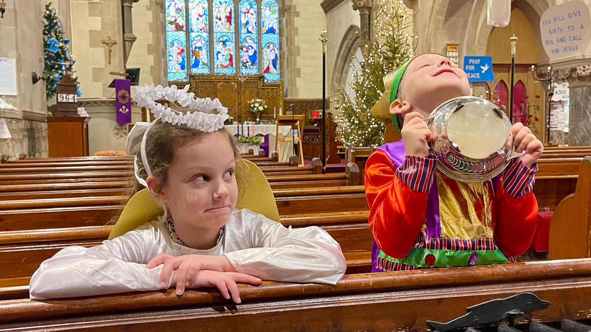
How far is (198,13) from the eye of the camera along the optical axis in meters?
15.2

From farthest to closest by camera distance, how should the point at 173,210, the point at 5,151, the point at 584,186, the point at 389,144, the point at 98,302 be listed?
the point at 5,151 > the point at 584,186 > the point at 389,144 > the point at 173,210 > the point at 98,302

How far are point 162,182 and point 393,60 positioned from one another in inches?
265

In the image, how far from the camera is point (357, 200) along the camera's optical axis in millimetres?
2902

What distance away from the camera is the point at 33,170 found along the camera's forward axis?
4434 millimetres

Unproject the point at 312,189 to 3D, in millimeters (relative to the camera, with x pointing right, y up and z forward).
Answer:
(99, -141, 2816)

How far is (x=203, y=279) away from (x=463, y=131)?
2.15 feet

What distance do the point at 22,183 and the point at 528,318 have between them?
12.3ft

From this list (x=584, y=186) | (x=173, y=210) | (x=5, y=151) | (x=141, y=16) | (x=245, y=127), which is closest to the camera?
(x=173, y=210)

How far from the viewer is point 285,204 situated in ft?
8.96

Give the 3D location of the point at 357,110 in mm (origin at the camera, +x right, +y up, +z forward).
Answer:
(1033, 916, 7852)

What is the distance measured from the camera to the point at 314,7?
48.4 ft

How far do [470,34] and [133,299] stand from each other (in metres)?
9.05

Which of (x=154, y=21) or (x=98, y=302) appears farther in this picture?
(x=154, y=21)

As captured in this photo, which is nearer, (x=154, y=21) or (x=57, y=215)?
(x=57, y=215)

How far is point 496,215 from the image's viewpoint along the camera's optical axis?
1.29m

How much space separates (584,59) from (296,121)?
18.3ft

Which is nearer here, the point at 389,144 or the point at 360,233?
the point at 389,144

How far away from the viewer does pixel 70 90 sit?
8602 millimetres

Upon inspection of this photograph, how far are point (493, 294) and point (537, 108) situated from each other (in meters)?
10.4

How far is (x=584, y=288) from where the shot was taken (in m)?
1.04

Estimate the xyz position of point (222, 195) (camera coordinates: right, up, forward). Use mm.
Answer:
(-172, -70, 1126)

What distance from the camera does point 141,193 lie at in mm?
1293
